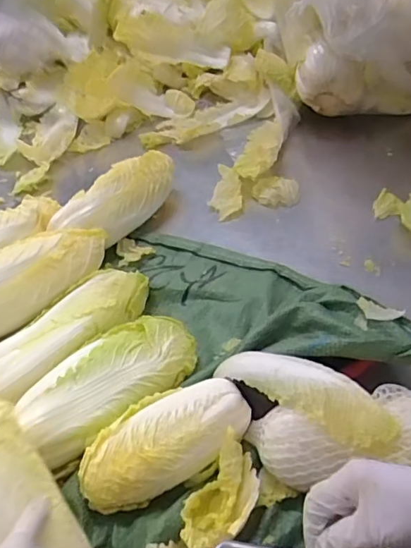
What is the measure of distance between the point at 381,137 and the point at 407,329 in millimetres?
502

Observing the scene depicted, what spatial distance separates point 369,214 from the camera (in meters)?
0.835

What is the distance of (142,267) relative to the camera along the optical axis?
790 mm

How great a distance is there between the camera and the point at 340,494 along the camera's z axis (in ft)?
1.237

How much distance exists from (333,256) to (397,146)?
34.4 cm

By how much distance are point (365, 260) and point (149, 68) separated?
689 millimetres

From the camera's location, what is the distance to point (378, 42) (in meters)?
0.757

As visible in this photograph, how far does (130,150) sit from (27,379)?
574 mm

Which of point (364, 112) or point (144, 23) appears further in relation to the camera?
point (144, 23)

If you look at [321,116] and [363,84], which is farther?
[321,116]

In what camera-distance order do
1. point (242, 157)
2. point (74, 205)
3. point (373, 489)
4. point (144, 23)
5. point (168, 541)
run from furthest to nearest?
point (144, 23) > point (242, 157) > point (74, 205) > point (168, 541) > point (373, 489)

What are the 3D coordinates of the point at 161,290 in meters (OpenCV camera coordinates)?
(-0.063, 0.024, 0.751)

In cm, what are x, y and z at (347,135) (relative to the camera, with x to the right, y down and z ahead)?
(28.3, -27.6, 98.0)

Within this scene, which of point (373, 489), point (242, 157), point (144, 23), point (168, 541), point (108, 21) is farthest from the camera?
point (108, 21)

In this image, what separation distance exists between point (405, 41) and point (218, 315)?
1.727 feet

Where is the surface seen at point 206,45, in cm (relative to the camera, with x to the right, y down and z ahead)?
(0.2, -50.0, 108.6)

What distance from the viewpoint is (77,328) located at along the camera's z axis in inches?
25.42

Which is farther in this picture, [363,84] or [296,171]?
[296,171]

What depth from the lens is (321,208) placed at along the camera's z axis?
33.88 inches

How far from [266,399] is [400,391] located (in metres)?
0.146

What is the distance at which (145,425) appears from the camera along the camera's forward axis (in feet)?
1.816

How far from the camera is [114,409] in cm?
58.8

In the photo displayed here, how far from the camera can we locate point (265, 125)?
100.9 centimetres
